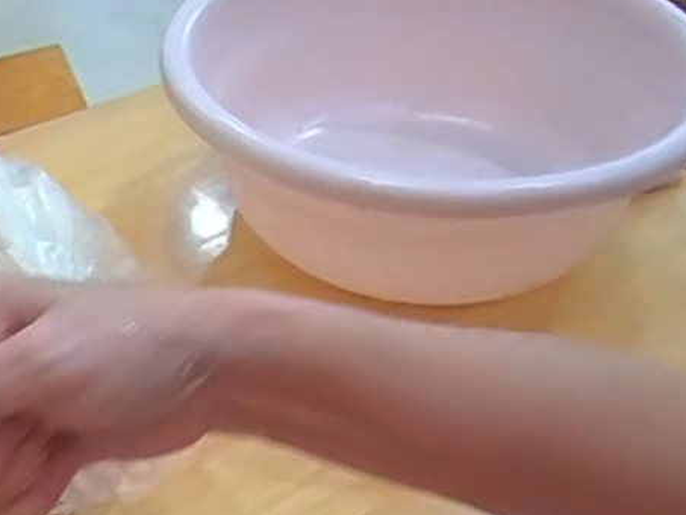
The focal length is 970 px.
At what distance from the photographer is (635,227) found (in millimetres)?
669

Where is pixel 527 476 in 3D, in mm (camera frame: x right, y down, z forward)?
(63, 75, 336)

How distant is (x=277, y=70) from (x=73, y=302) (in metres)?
0.50

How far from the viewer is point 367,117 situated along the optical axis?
0.75 meters

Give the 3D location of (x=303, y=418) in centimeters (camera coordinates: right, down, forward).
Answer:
(-1.3, 5.3, 31.9)

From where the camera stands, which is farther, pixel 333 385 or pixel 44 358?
pixel 333 385

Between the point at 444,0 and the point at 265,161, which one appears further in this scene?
the point at 444,0

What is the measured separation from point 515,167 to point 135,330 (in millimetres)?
515

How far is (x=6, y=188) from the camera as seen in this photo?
18.39 inches

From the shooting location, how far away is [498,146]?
0.74m

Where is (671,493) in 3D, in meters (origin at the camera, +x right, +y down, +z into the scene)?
(0.110, 0.080, 0.335)

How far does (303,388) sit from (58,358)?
0.281ft

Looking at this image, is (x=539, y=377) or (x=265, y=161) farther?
(x=265, y=161)

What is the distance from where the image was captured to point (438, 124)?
0.76 m

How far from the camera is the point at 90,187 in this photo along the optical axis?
76.1 centimetres

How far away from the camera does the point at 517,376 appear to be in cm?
33.4

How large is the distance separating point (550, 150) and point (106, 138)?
0.33m

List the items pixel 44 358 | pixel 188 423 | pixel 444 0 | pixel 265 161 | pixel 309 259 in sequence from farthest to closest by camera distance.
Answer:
pixel 444 0
pixel 309 259
pixel 265 161
pixel 188 423
pixel 44 358

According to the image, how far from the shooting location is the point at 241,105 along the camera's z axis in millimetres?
768

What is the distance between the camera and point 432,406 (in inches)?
12.86

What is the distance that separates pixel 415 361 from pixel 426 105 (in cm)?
45.1

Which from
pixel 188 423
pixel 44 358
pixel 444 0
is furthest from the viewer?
pixel 444 0

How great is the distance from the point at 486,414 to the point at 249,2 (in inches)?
18.71
